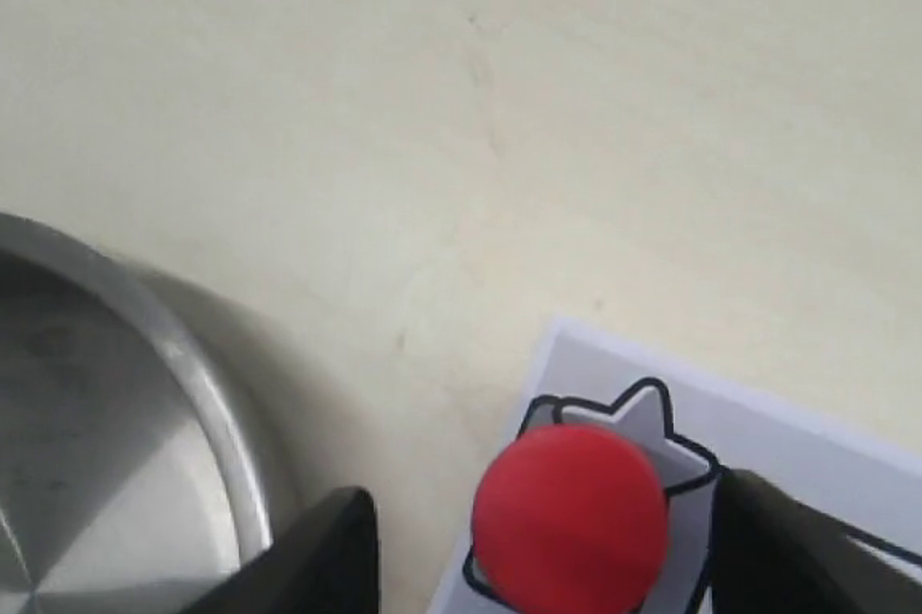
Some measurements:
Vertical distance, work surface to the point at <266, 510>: 4.6 cm
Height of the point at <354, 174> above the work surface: 0.0 cm
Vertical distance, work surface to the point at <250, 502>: 4.7 cm
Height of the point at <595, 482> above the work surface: 5.7 cm
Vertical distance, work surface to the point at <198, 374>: 4.6 cm
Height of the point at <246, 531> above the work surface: 4.7 cm
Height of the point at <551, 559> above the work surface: 5.7 cm
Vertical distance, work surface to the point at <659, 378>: 0.0 cm
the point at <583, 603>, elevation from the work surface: 5.7 cm
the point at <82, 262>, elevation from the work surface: 4.4 cm
